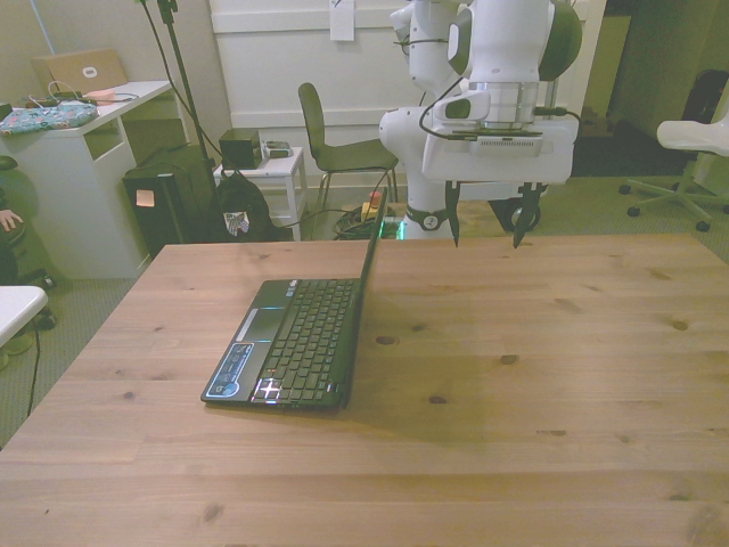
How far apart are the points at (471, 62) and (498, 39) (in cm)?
6.6
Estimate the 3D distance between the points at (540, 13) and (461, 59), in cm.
11.1
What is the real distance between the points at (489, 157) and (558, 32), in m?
0.188
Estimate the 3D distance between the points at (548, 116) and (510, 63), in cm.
9.7
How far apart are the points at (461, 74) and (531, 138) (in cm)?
14.4
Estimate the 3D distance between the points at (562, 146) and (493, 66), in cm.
13.9
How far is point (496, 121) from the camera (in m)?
0.560
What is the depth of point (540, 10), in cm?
51.2
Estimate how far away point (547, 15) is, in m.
0.521
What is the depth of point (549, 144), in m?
0.588
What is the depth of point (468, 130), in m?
0.580
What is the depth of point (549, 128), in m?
0.578
